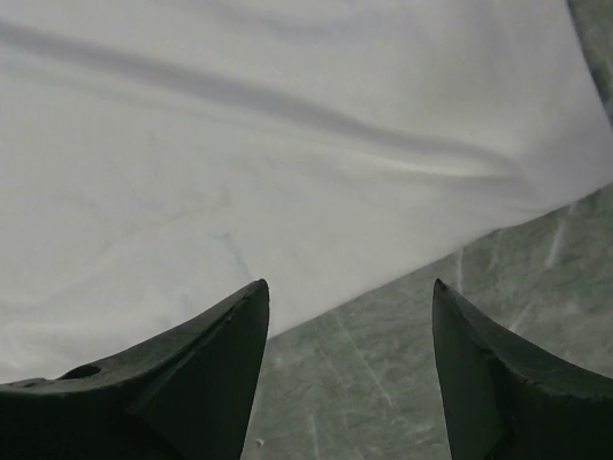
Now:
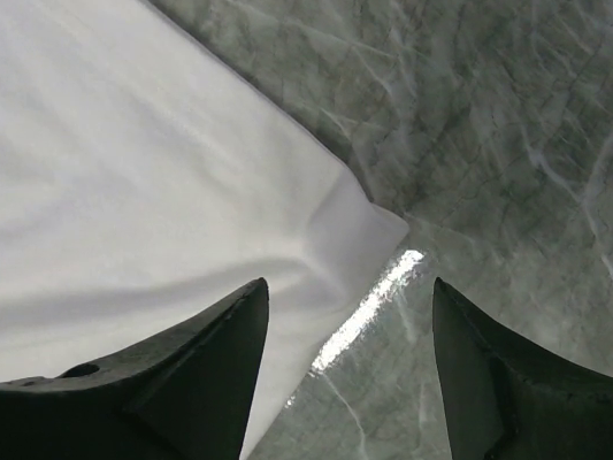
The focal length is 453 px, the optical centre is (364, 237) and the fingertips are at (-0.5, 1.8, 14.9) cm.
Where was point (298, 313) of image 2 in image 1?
[494, 199]
